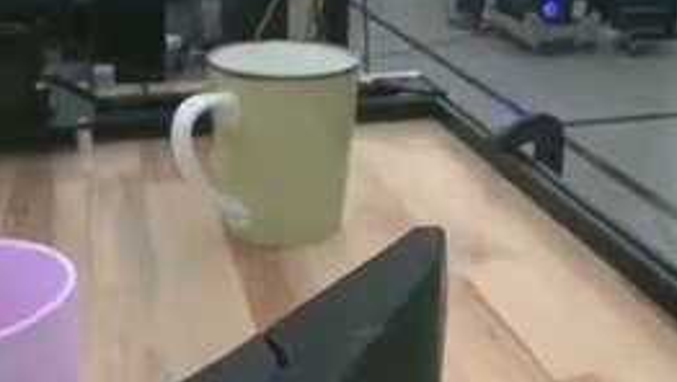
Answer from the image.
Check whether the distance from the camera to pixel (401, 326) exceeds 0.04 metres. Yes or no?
yes
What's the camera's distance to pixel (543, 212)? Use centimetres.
61.6 centimetres, roughly.
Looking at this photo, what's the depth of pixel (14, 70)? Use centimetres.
The depth is 73.6 centimetres.
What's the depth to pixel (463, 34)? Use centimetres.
Roughly 506.9 centimetres.
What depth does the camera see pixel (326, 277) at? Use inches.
It's about 21.0 inches away.
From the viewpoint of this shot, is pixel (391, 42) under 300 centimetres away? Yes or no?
no
